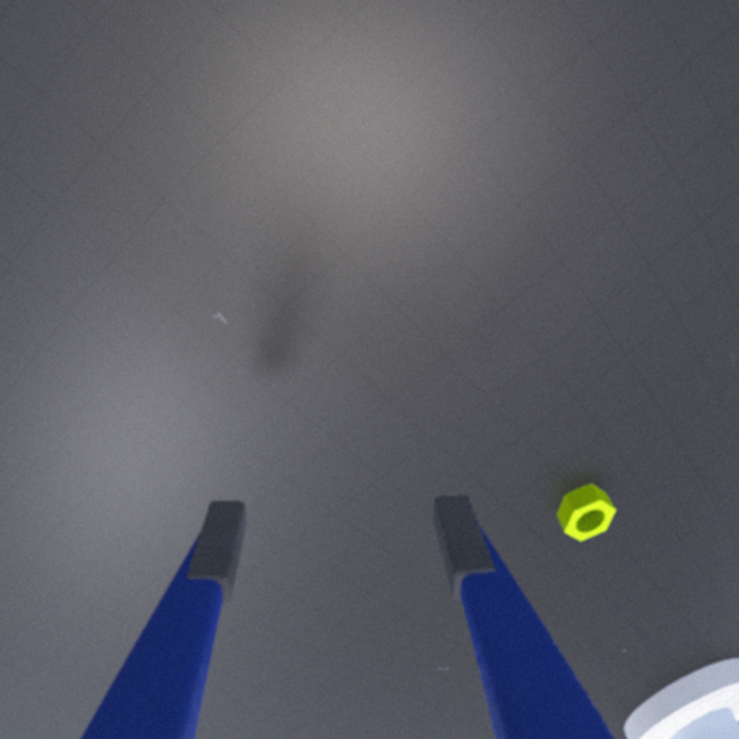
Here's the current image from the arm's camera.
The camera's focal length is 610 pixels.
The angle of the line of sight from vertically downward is 32°.
